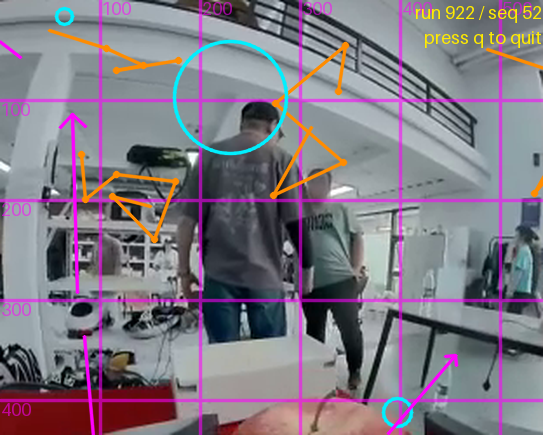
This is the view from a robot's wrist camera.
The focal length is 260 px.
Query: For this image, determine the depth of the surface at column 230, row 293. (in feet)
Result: Around 3.7 feet.
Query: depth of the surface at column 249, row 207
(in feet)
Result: 3.8 feet.
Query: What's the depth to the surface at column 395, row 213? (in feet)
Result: I'd say 18.2 feet.
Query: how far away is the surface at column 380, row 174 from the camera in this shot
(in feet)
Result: The camera is 14.6 feet from the surface at column 380, row 174.
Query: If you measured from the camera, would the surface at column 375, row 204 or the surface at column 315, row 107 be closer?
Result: It's the surface at column 315, row 107.
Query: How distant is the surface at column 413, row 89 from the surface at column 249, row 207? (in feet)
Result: Roughly 11.3 feet.
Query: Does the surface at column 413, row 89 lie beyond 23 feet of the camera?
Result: no
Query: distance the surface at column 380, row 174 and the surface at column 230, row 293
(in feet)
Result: About 13.3 feet, straight-line.
